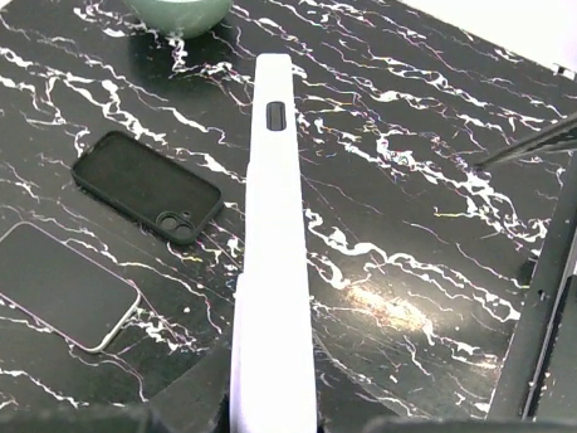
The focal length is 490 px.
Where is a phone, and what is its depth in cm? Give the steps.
Location: (64, 290)
Endpoints: (36, 317), (78, 253)
Span in pixels = √((78 - 36)² + (317 - 253)²) = 77 px
Physical span ≈ 7.0 cm
Distance from the camera = focal length × physical span / span in pixels = 490 × 7.0 / 77 = 44.5 cm
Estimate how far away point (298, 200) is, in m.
0.11
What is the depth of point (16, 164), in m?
0.51
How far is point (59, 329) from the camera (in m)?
0.43
